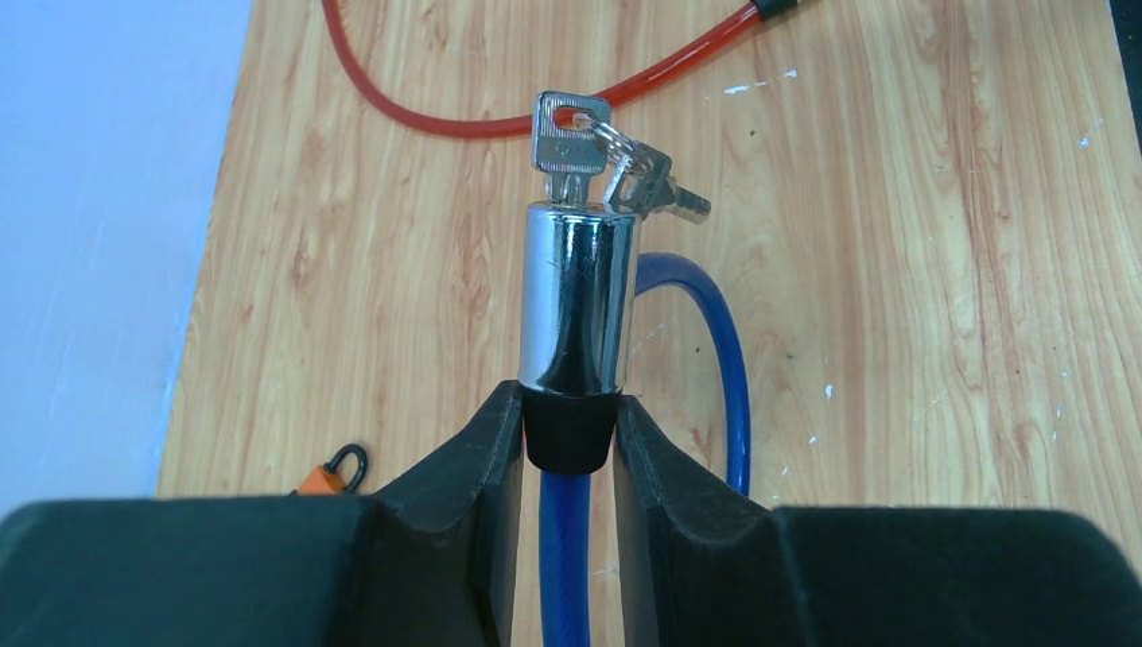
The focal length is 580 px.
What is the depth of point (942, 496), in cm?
26.4
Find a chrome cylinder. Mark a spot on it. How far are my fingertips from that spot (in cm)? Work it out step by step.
Where the fingertips would meet: at (578, 402), depth ≈ 14.9 cm
Chrome cylinder: at (581, 256), depth ≈ 11.6 cm
Ahead = object depth - fingertip depth = 11.6 - 14.9 = -3.3 cm
Right of the fingertips ≈ 0.1 cm
Down from the fingertips ≈ -3.3 cm
Distance = √(ahead² + right² + down²) = √((-3.3)² + 0.1² + (-3.3)²) = 4.7 cm
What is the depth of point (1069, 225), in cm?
26.6
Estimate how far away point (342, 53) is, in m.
0.543
